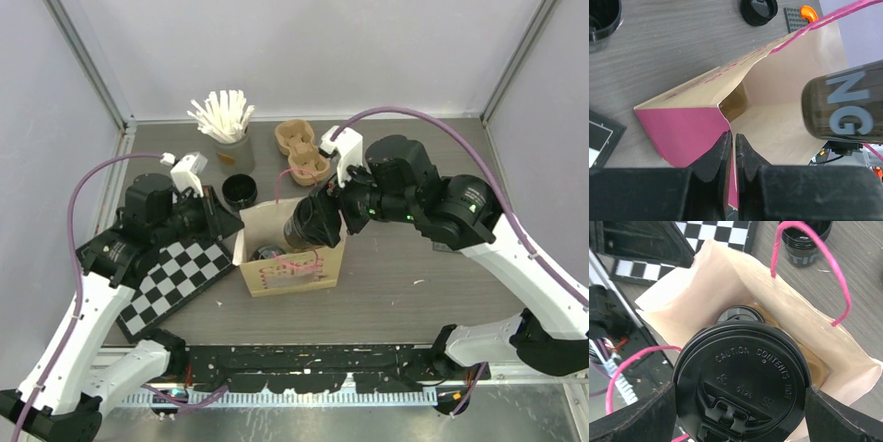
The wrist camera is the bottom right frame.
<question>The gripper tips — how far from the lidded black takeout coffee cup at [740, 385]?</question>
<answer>0.8 cm</answer>
